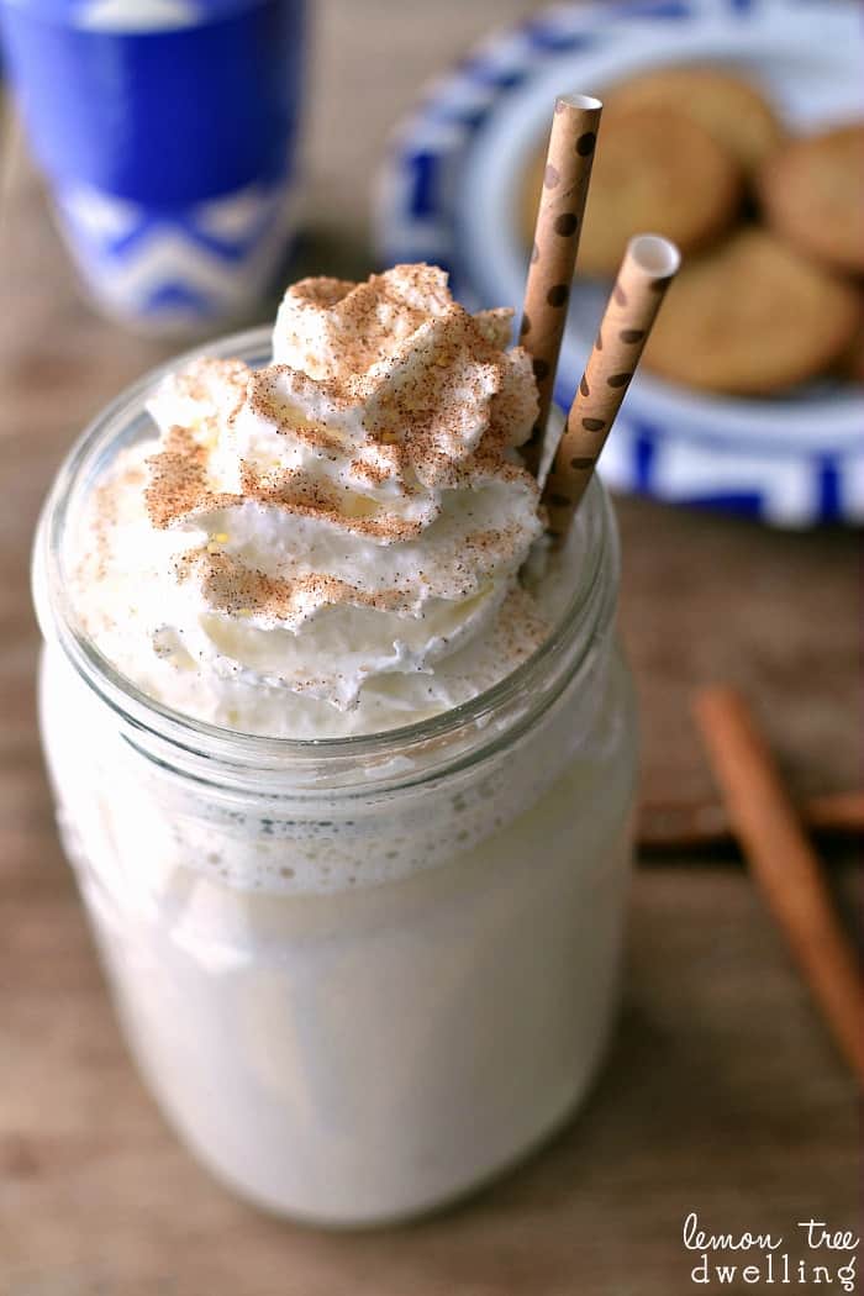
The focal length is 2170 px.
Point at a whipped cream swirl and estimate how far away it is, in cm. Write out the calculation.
Location: (326, 517)
Endpoints: (156, 693), (509, 311)
Size in the image = √((509 - 156)² + (693 - 311)²) = 520 px
Real size ≈ 7.2 cm
Depth = focal length × real size / size in the image = 2170 × 7.2 / 520 = 30.0 cm
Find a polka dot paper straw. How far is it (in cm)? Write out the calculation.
Location: (556, 248)
Endpoints: (527, 465), (577, 95)
Size in the image = √((577 - 527)² + (465 - 95)²) = 373 px
Real size ≈ 4.9 cm
Depth = focal length × real size / size in the image = 2170 × 4.9 / 373 = 28.5 cm
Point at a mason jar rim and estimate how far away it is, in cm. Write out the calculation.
Location: (262, 746)
Endpoints: (33, 548), (573, 673)
Size in the image = √((573 - 33)² + (673 - 548)²) = 554 px
Real size ≈ 7.9 cm
Depth = focal length × real size / size in the image = 2170 × 7.9 / 554 = 30.9 cm
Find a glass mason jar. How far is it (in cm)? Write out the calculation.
Location: (352, 895)
Endpoints: (68, 461), (521, 1154)
Size in the image = √((521 - 68)² + (1154 - 461)²) = 828 px
Real size ≈ 12.7 cm
Depth = focal length × real size / size in the image = 2170 × 12.7 / 828 = 33.3 cm
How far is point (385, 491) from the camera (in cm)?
30.1
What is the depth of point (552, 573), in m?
0.323
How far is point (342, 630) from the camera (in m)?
0.301
